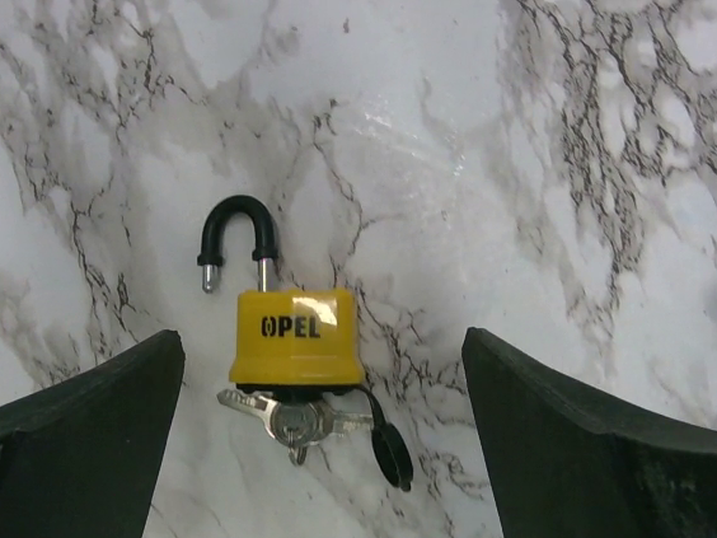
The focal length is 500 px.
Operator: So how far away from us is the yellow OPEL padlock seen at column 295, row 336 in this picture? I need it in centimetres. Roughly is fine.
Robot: 18
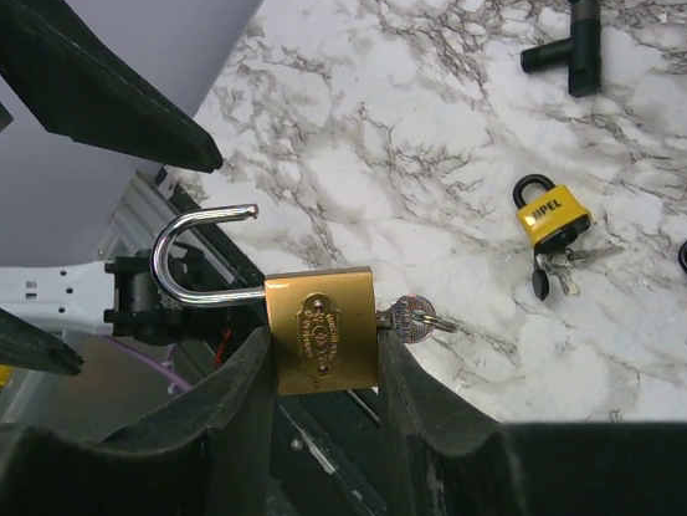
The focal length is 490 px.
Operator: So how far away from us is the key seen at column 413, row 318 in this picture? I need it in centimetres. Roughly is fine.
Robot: 14
